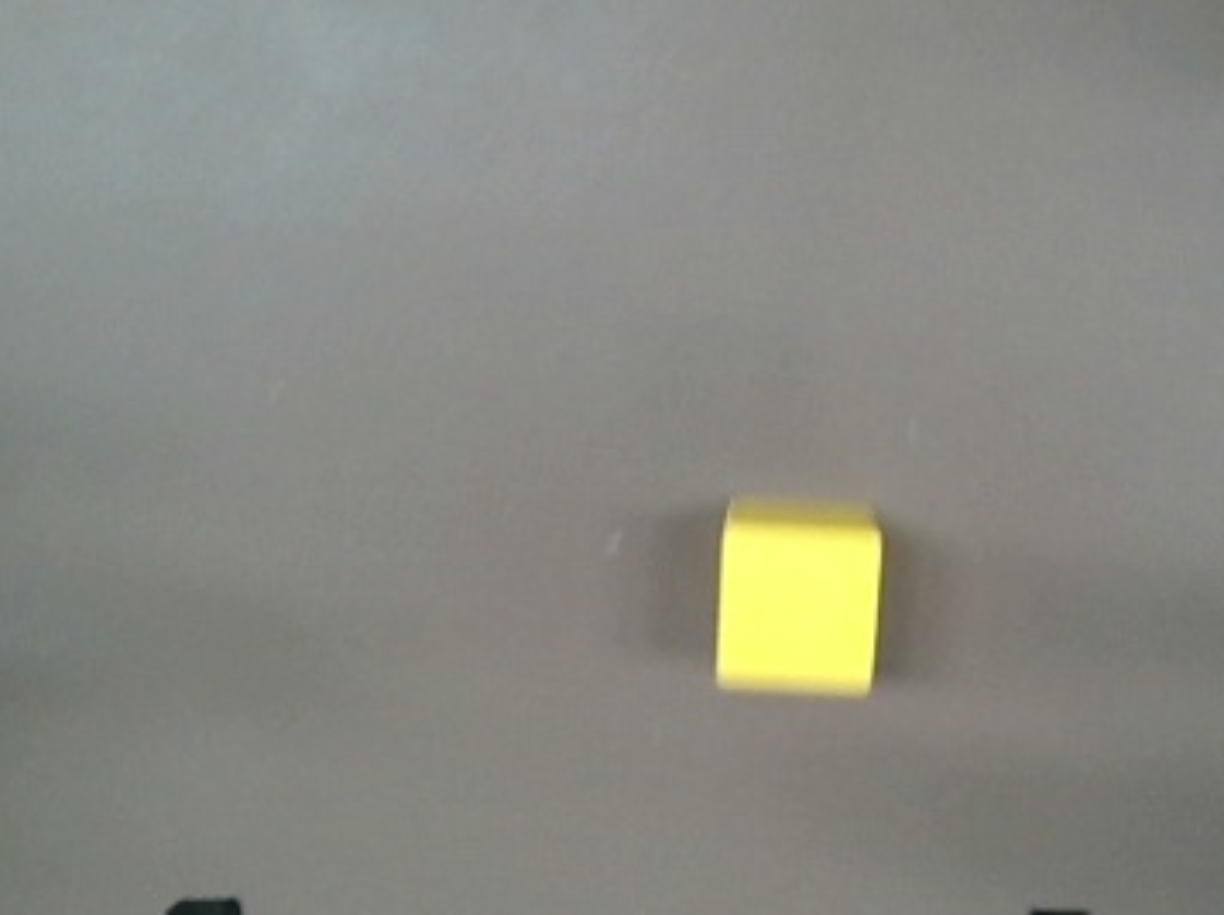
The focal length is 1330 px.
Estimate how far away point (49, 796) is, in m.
0.50
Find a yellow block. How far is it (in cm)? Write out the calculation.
Pixel: (800, 560)
Opposite edges: (723, 594), (877, 601)
Apparent size = √((877 - 723)² + (601 - 594)²) = 154 px
True size ≈ 4.8 cm
Distance from the camera = focal length × true size / apparent size = 1330 × 4.8 / 154 = 41.5 cm
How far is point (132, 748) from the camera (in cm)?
49.2
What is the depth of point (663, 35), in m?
0.44
